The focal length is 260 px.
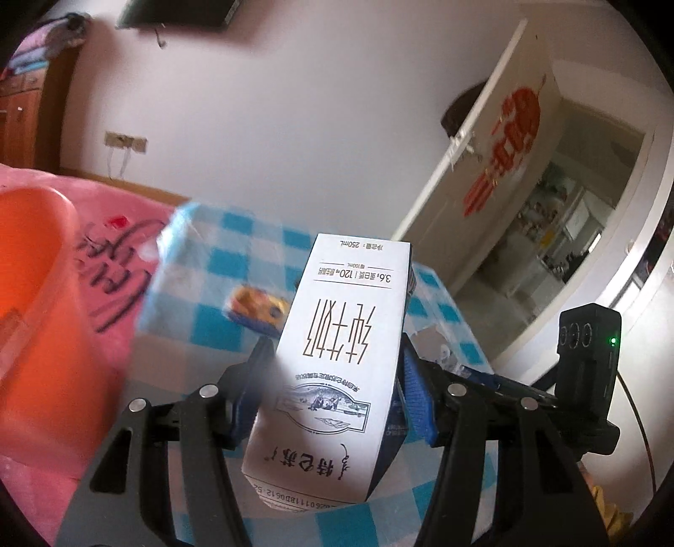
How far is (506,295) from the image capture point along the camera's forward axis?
3335 mm

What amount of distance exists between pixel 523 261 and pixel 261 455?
411.7 centimetres

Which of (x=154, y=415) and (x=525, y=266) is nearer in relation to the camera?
(x=154, y=415)

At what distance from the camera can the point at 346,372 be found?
0.327 ft

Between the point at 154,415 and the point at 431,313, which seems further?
the point at 431,313

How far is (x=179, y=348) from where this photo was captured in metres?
0.22

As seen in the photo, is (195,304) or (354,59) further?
(354,59)

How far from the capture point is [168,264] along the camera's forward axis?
11.21 inches

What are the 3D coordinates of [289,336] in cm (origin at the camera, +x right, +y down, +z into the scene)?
(-2.0, 2.7, 11.2)

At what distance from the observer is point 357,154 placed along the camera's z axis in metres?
1.36

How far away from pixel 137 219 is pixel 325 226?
1.28 meters

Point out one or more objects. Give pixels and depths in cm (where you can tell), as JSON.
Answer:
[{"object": "blue-checked table", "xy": [236, 260], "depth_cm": 35.2}, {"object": "open white door", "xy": [496, 147], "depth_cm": 105.1}, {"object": "orange bin", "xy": [29, 294]}, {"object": "white milk carton", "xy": [337, 357], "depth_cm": 10.4}]

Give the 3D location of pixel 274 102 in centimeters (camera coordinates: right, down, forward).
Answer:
(-30.4, -89.5, 109.9)

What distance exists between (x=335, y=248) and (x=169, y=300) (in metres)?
0.22

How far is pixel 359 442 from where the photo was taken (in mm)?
84

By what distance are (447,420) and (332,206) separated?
1563mm

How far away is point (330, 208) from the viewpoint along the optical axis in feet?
5.12

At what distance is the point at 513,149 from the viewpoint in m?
1.11
